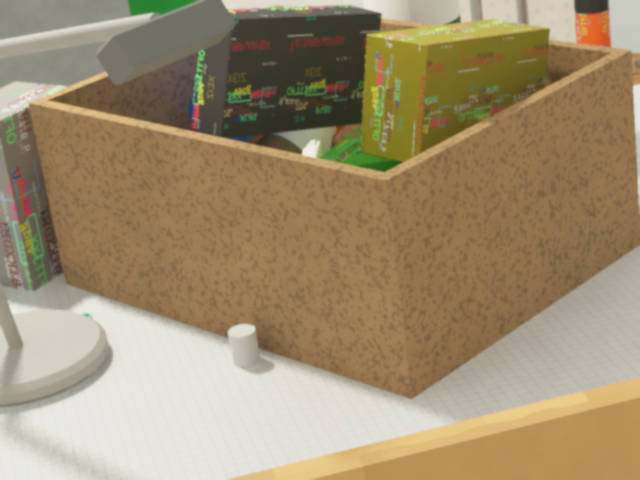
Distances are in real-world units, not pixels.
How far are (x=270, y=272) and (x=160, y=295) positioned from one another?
0.15 metres

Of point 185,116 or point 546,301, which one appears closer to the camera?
point 546,301

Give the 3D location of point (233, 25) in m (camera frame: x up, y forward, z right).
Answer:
(0.137, 1.018, -0.055)

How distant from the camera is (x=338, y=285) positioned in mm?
1155

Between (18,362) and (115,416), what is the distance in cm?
10.9

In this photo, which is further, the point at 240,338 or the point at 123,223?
the point at 123,223

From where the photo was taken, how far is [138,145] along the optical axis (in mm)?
1259

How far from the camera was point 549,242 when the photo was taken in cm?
123.7

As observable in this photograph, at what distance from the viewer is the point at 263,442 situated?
3.666ft

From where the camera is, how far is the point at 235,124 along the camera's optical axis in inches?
49.19

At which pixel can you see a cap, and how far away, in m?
[244, 345], 1.217 m

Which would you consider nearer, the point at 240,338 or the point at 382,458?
the point at 382,458

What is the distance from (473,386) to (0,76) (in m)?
2.59

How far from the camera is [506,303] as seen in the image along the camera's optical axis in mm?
1211

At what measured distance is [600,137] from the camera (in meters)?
1.26

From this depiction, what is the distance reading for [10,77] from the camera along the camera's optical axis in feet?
11.72

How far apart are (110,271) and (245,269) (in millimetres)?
178

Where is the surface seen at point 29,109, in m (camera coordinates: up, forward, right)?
(0.112, 1.373, -0.250)
